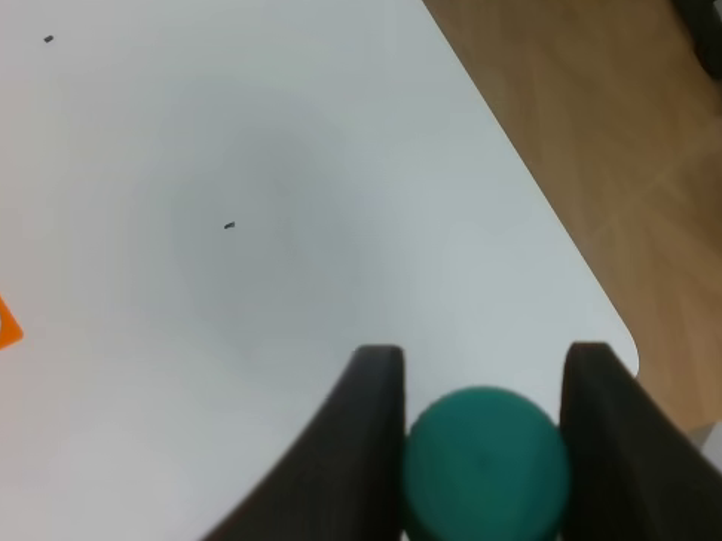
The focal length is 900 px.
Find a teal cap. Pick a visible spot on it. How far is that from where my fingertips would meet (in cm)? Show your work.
Where the fingertips would meet: pixel (483, 409), depth ≈ 12.4 cm
Teal cap: pixel (488, 474), depth ≈ 10.3 cm
Forward = object depth - fingertip depth = 10.3 - 12.4 = -2.1 cm
Right of the fingertips ≈ 0.0 cm
Down from the fingertips ≈ 0.2 cm
Total distance = sqrt(forward^2 + right^2 + down^2) = sqrt((-2.1)^2 + 0.0^2 + 0.2^2) = 2.1 cm
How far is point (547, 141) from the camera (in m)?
1.71
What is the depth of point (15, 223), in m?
0.37
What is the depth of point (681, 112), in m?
2.31
